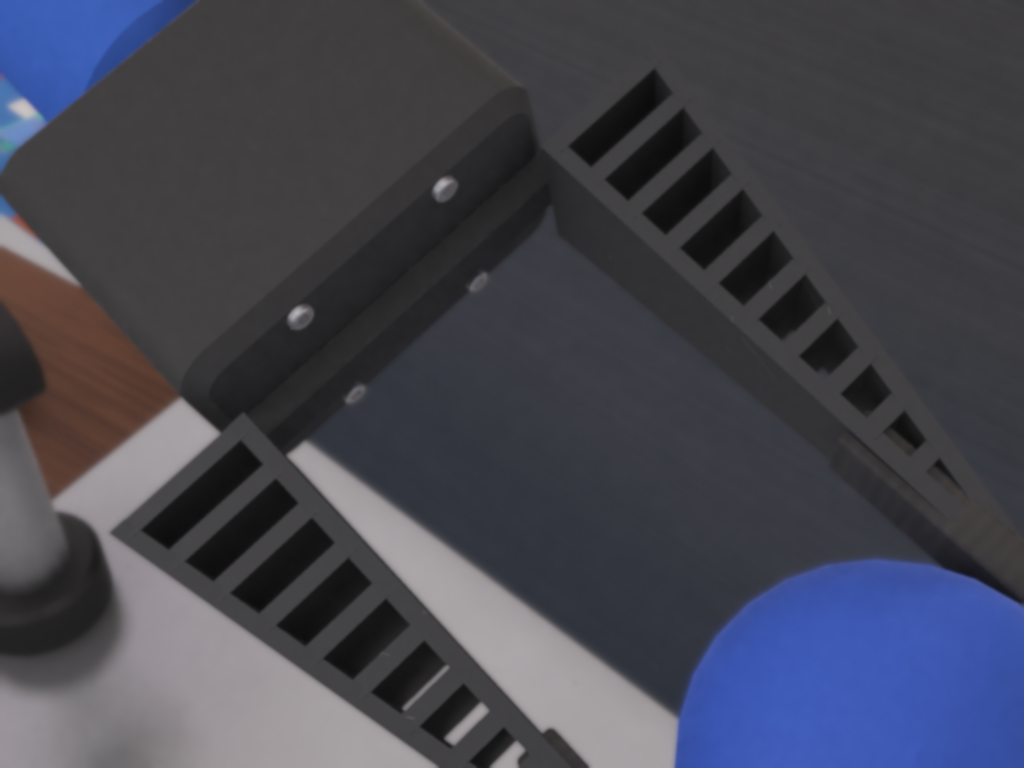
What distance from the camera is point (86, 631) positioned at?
2.117ft

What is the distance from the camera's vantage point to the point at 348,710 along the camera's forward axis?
2.028 ft

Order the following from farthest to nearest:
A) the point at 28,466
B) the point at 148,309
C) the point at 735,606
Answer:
1. the point at 735,606
2. the point at 28,466
3. the point at 148,309

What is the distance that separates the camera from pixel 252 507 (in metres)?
0.207

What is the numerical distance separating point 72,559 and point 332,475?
157mm

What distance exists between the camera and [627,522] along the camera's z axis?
1.013 metres

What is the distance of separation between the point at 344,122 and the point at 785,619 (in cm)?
11.3

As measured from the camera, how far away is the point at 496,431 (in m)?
1.080

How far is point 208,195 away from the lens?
0.216m

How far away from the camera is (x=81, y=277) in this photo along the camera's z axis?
0.717 ft

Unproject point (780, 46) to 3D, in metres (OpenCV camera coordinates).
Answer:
(0.146, -0.183, 0.670)

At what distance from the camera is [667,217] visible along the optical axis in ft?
0.743

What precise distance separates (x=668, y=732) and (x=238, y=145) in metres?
0.464

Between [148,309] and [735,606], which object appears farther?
[735,606]

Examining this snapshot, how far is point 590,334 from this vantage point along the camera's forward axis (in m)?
0.917

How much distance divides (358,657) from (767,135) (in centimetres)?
55.9

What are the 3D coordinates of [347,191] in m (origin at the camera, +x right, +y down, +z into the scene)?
(-0.028, -0.033, 0.213)

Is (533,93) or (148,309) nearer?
(148,309)

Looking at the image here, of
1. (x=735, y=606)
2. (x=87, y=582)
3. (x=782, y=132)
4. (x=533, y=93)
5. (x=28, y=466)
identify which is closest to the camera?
(x=28, y=466)

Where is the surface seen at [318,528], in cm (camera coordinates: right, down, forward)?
(-3.3, 2.5, 20.9)

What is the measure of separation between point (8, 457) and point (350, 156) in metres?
0.416

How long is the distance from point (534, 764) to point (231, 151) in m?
0.117

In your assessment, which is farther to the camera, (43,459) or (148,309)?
(43,459)
